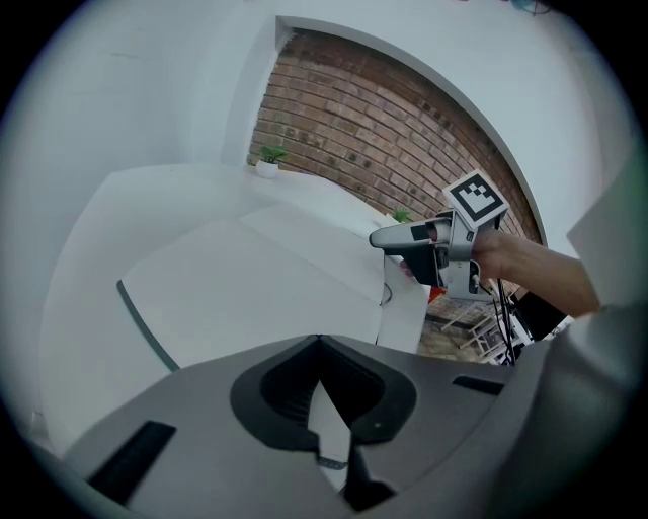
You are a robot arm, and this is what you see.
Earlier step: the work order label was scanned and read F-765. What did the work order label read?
The work order label read F-765.
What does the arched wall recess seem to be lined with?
Brick
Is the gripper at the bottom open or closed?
It looks open.
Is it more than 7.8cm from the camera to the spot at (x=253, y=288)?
yes
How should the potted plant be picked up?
Grip it gently by its pot and keep it upright, avoiding the leaves.
